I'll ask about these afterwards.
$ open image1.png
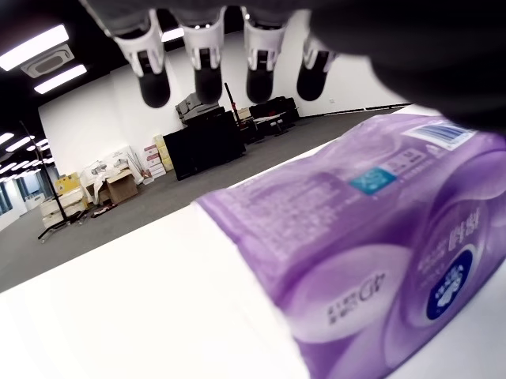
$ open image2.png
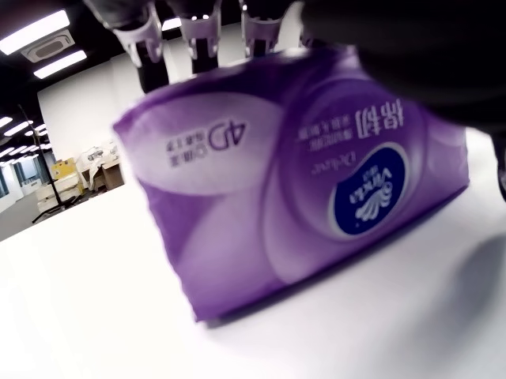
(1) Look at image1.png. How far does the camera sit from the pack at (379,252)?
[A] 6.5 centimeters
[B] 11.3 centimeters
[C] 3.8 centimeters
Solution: A
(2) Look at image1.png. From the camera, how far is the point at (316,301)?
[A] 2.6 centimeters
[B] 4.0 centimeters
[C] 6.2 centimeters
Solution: C
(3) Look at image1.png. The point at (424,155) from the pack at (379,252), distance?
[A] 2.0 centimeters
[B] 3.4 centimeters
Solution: B
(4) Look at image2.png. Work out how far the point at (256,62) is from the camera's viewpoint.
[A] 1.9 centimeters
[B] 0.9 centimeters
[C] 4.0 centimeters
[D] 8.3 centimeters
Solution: D
